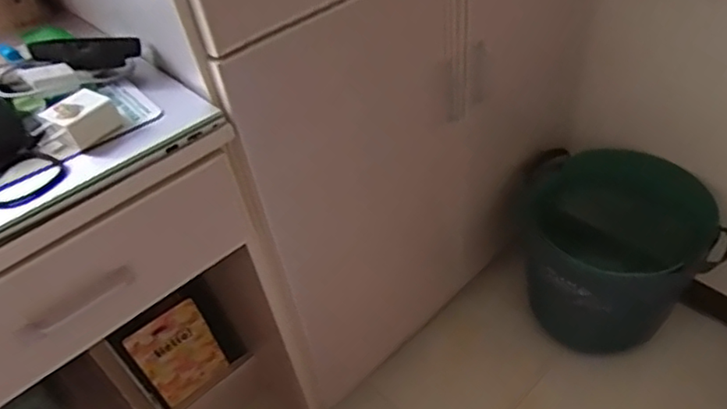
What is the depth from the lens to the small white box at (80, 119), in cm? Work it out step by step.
Edge pixels: (45, 141), (112, 102)
True size across the view ≈ 7.3 cm
Size in the image = √((112 - 45)² + (141 - 102)²) = 78 px
Focal length ≈ 570 px
Depth = focal length × true size / size in the image = 570 × 7.3 / 78 = 53.3 cm
